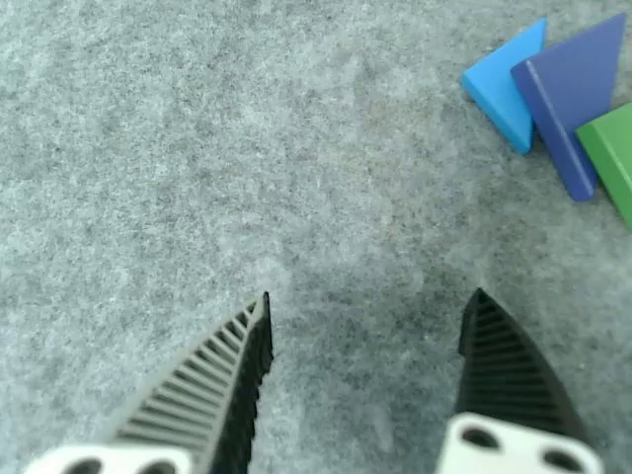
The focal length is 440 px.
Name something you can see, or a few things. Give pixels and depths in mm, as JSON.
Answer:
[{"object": "blue triangle", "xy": [506, 83], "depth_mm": 147}]

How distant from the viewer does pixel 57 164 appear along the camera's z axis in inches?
6.92

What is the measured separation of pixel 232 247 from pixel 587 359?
11.6 cm

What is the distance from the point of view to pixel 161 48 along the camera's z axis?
182mm

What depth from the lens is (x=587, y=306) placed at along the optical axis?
0.135m

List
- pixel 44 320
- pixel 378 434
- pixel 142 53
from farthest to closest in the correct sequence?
pixel 142 53 → pixel 44 320 → pixel 378 434

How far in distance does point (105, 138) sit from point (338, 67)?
94mm

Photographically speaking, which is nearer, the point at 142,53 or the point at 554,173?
the point at 554,173

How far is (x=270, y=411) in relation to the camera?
0.465ft

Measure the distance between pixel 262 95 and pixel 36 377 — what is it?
13.0 centimetres

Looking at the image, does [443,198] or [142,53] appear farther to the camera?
[142,53]

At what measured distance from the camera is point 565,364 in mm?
132

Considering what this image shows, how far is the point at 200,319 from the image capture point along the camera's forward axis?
0.152m

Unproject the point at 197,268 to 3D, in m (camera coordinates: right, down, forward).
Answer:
(-0.041, 0.011, 0.157)

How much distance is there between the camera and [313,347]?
144 mm

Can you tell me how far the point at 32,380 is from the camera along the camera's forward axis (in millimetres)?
156

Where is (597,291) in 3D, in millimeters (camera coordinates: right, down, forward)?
(86, 17, 135)

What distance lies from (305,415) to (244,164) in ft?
0.291
